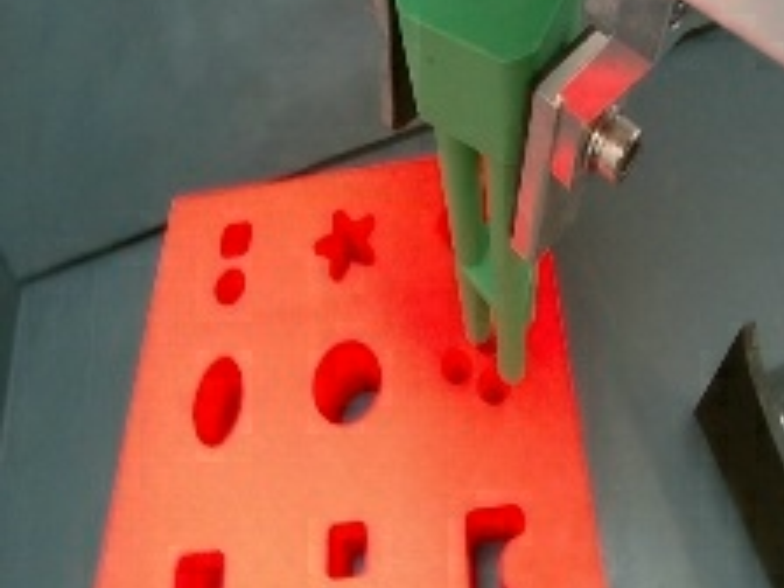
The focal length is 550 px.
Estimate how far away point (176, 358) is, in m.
0.298
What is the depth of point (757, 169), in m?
0.369
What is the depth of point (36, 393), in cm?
35.6
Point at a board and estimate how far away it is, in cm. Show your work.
Pixel: (260, 467)
Edges: (124, 435), (579, 435)
Apparent span = 579 - 124 = 455 px
True span ≈ 23.1 cm
Distance from the camera = focal length * true span / apparent span = 550 * 23.1 / 455 = 27.9 cm
